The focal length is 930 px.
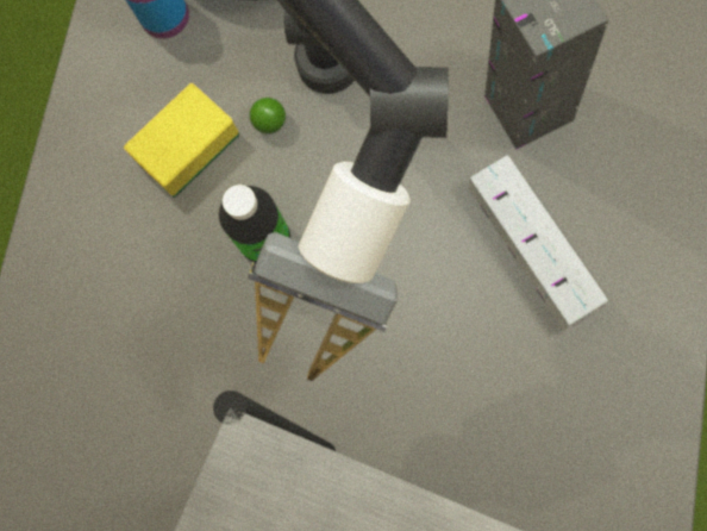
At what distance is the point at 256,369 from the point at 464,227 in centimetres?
26.6

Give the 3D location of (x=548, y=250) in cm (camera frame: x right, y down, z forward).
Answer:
(19.8, -1.5, 93.7)

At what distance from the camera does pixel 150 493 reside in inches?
37.46

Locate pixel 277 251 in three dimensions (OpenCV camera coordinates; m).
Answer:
(-0.061, -0.011, 0.756)

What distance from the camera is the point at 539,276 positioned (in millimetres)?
931

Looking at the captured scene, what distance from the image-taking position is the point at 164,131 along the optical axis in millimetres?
1005

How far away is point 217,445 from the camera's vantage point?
0.51m

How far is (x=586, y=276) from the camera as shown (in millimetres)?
927

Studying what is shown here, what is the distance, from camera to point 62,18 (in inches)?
84.02

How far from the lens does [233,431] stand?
1.678ft

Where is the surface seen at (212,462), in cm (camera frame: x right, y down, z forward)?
(-7.7, 10.7, 50.8)

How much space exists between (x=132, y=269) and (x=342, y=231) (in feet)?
1.19

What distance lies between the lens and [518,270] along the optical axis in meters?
0.97

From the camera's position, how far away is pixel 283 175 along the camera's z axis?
102.4 cm
